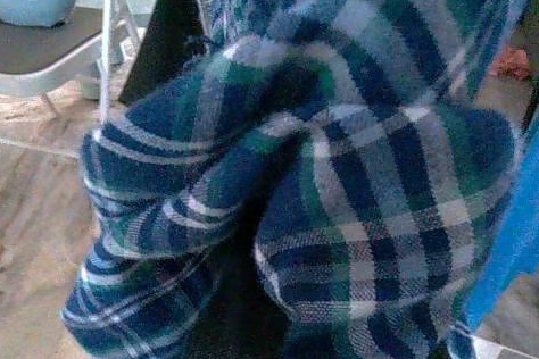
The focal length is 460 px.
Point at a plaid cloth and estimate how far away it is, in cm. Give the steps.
Location: (330, 111)
Edges: (141, 100), (485, 255)
Size in the image = √((485 − 141)² + (255 − 100)²) = 377 px
True size ≈ 4.7 cm
Distance = focal length × true size / size in the image = 460 × 4.7 / 377 = 5.7 cm
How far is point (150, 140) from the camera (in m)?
0.058
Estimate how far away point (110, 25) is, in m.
0.951
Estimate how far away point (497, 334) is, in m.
0.874
